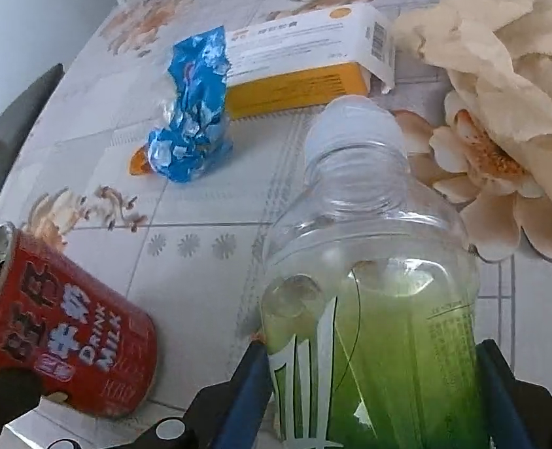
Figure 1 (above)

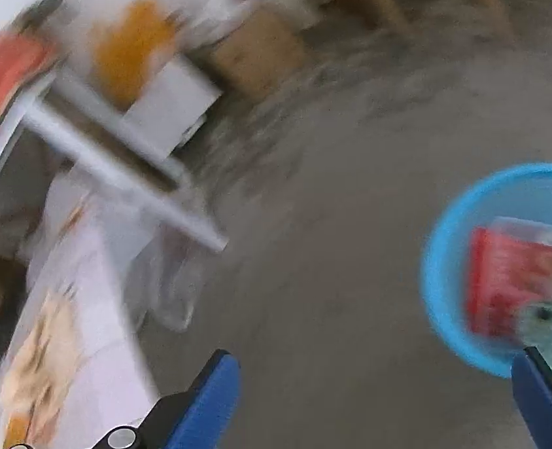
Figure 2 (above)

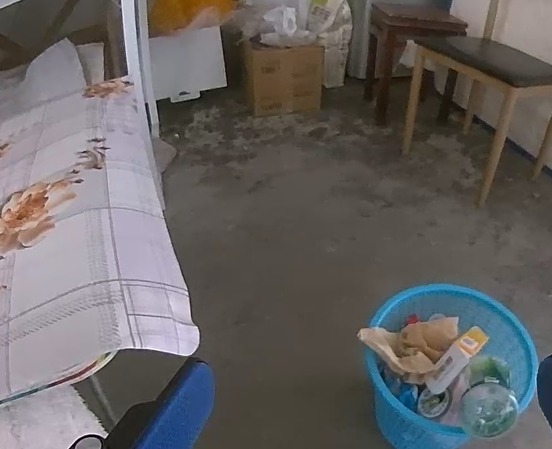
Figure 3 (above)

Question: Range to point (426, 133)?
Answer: 1.422 m.

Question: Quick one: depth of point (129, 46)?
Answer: 0.838 m.

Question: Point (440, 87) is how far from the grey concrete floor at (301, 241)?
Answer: 1.049 m.

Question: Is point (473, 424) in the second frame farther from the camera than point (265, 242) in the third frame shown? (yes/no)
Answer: No.

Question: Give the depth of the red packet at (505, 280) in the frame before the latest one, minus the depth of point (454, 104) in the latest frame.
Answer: -1.093 m.

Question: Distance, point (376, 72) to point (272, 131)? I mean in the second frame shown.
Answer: 0.385 m.

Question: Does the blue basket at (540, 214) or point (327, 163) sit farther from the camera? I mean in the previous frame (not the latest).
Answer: Point (327, 163).

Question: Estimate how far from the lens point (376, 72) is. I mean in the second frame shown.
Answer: 1.086 m.

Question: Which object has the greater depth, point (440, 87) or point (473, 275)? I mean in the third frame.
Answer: Point (440, 87).

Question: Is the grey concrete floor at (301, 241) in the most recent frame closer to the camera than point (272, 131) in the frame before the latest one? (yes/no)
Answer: Yes.

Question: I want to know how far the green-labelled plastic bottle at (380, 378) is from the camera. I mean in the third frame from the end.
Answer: 0.087 m.

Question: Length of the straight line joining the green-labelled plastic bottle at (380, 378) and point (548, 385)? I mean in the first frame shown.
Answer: 0.074 m.

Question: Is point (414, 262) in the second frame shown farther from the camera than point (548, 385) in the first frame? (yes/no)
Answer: Yes.

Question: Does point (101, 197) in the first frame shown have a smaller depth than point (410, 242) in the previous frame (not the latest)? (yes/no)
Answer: Yes.

